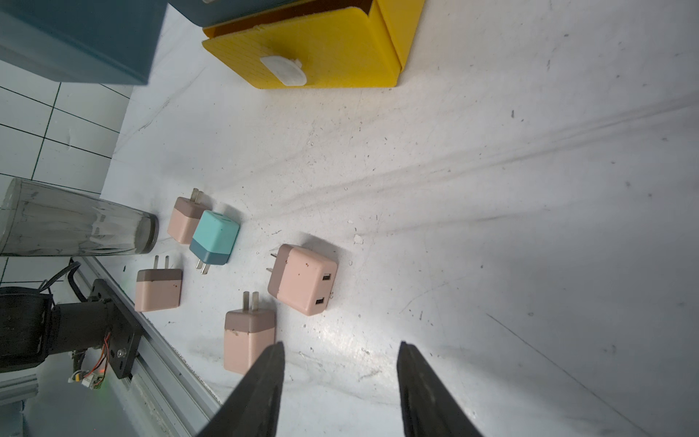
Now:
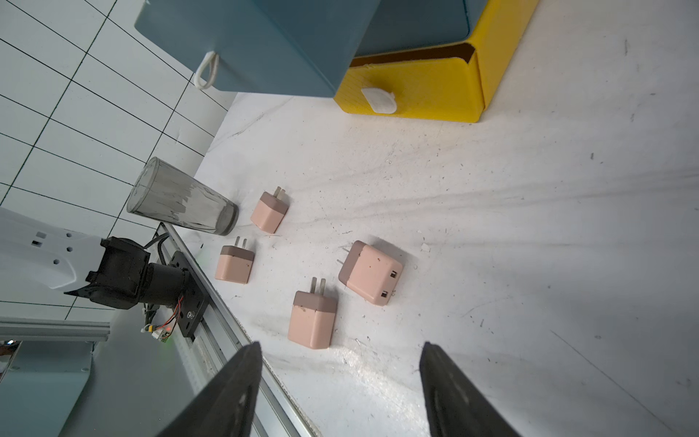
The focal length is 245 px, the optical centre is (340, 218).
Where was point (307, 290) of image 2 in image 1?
[240, 307]
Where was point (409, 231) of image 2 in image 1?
[340, 223]
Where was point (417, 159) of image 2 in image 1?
[340, 137]
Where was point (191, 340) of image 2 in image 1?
[129, 380]
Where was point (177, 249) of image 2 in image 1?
[97, 276]
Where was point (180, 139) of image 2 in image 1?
[72, 142]
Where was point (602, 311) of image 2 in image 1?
[533, 286]
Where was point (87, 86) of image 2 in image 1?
out of view
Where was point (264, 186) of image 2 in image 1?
[181, 188]
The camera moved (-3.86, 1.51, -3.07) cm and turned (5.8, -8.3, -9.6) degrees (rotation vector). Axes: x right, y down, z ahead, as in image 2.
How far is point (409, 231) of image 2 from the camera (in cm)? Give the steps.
In image 1: (340, 223)
Lens distortion: small
Without the rotation = (340, 223) rotated by (-5.8, 8.3, 9.6) degrees = (373, 251)
Parallax in x = 373 - 409 = -36 px
Pixels from centre = 373 - 340 = 33 px
Depth = (focal length * move right - pixels from centre * move ahead) / parallax = (245 * (-3.86) - 33 * (-3.07)) / (-36) = (-945.7 - (-101.31)) / (-36) = -844.39 / (-36) = 23.5 cm
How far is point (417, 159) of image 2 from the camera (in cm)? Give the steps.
In image 1: (340, 137)
Lens distortion: small
Without the rotation = (340, 137) rotated by (-5.8, 8.3, 9.6) degrees = (386, 167)
Parallax in x = 386 - 417 = -31 px
Pixels from centre = 386 - 340 = 46 px
Depth = (focal length * move right - pixels from centre * move ahead) / parallax = (245 * (-3.86) - 46 * (-3.07)) / (-31) = (-945.7 - (-141.22)) / (-31) = -804.48 / (-31) = 26.0 cm
